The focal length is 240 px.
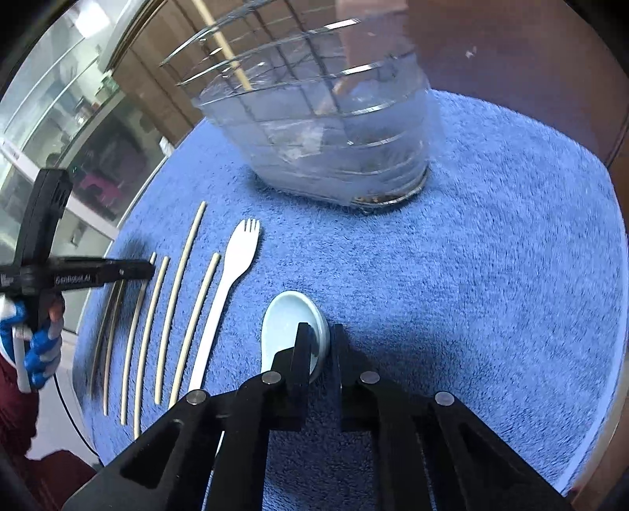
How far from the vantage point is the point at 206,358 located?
0.478ft

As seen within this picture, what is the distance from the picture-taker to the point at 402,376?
111 mm

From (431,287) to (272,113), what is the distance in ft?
0.413

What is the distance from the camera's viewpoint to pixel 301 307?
12.8 centimetres

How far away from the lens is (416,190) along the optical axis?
0.128 meters

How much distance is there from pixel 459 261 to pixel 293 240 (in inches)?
4.24

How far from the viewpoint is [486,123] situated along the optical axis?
0.150 m

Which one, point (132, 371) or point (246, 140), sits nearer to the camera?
point (246, 140)

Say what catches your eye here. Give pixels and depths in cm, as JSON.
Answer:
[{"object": "light blue soup spoon", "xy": [283, 326], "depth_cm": 13.2}, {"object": "holder", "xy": [326, 130], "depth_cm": 9.8}]

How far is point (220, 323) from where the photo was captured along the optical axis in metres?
0.158

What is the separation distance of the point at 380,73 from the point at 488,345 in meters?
0.136

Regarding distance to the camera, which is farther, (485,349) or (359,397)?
(485,349)

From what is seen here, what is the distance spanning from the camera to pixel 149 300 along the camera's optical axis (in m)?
0.195

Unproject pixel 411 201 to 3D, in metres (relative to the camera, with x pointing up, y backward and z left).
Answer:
(0.043, -0.147, -0.060)

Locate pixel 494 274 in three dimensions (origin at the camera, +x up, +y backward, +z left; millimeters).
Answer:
(-4, -113, -100)

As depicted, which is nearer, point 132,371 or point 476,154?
point 476,154

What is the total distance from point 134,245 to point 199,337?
0.195 metres

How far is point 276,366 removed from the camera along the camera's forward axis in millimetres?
88
